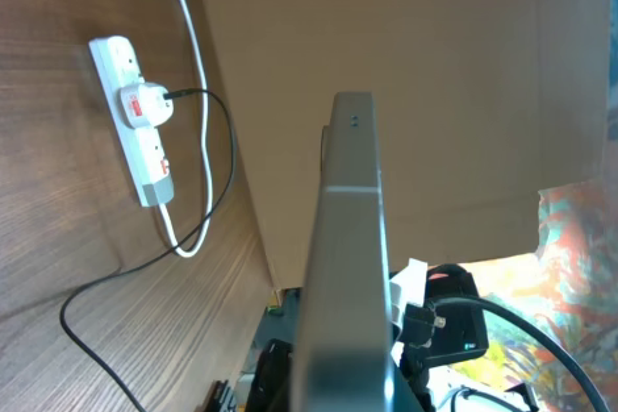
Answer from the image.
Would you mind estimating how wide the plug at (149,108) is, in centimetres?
4.6 cm or so.

